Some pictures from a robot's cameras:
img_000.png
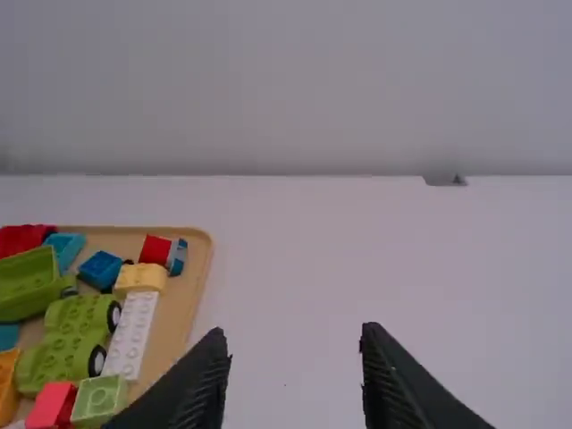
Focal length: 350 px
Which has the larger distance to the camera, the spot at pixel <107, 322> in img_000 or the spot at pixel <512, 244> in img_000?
The spot at pixel <512, 244> in img_000 is further.
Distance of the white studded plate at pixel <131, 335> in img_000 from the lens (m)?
The depth is 0.326 m.
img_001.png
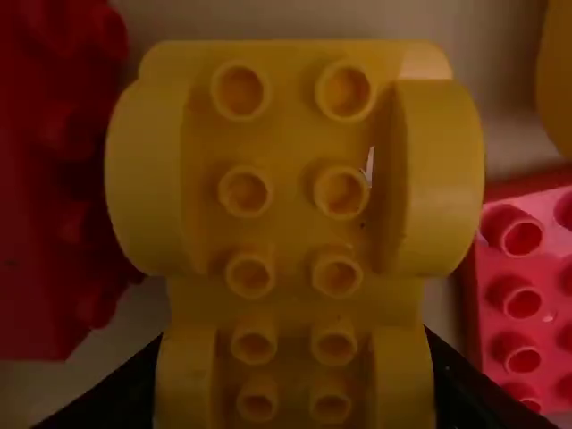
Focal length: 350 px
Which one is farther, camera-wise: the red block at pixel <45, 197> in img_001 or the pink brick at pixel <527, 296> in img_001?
The pink brick lies farther out.
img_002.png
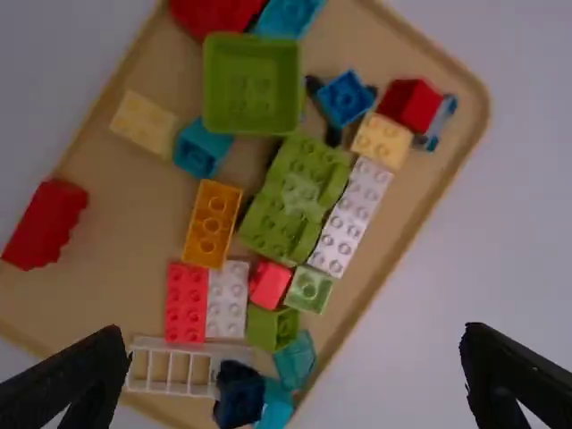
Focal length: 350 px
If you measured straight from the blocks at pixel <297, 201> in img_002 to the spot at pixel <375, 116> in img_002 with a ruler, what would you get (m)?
It's about 0.088 m.
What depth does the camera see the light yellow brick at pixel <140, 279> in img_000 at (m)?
The light yellow brick at pixel <140, 279> in img_000 sits about 0.366 m away.
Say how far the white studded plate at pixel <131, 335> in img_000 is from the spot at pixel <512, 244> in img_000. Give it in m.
Around 0.457 m.
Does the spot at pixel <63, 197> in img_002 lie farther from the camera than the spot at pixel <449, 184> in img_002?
No
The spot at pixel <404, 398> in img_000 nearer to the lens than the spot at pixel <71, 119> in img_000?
Yes
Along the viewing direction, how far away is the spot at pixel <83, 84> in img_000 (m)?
Looks like 0.501 m.
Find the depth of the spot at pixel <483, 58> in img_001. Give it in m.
Somewhere near 0.071 m.
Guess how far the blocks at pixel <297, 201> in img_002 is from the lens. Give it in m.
Maybe 0.263 m.
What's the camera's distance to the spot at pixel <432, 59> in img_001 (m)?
0.056 m or so.
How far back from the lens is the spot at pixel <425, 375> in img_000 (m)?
That's 0.065 m.
